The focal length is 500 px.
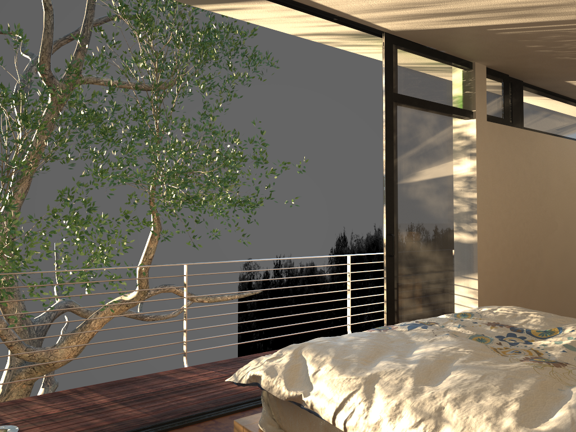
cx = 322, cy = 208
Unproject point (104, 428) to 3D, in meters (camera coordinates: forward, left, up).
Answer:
(2.58, 1.13, -1.14)

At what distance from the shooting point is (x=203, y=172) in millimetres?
7046

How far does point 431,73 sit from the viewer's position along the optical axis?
3.99m

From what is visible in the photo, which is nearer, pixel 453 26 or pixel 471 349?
pixel 471 349

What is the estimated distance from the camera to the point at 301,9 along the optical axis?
10.8ft

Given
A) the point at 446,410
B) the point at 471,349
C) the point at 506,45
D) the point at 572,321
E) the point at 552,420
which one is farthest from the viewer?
the point at 506,45

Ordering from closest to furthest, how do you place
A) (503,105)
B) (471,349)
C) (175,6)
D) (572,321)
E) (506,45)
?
(471,349) < (572,321) < (506,45) < (503,105) < (175,6)

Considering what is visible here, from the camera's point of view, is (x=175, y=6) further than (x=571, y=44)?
Yes

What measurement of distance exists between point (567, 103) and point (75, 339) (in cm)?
905

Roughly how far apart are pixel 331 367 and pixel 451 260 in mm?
2549

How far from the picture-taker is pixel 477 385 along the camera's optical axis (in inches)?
56.6

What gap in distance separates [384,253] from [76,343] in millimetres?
7958

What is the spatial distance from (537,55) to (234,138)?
171 inches

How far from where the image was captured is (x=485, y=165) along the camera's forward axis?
4373 millimetres

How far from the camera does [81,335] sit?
9.34 meters

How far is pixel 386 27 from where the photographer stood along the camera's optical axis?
353 centimetres

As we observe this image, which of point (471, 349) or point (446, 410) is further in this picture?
point (471, 349)

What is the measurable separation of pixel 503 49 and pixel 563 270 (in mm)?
2607

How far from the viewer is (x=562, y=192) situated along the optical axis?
5239 millimetres

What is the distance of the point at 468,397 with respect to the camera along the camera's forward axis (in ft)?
4.57

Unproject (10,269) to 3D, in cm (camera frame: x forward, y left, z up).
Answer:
(473, 297, -58)

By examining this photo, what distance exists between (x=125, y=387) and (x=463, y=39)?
336 centimetres

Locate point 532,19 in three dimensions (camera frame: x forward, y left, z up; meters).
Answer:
(3.06, -1.29, 1.16)
